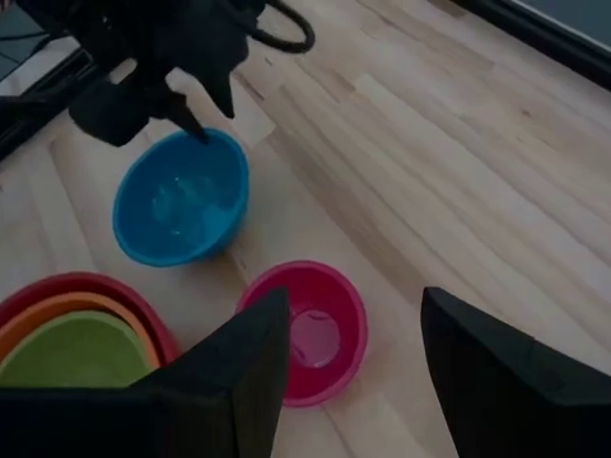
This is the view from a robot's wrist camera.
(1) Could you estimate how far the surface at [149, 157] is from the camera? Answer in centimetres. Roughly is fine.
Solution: About 45 cm.
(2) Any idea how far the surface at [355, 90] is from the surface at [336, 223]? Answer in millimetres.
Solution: Roughly 162 mm.
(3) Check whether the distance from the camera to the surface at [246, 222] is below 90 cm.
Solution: yes
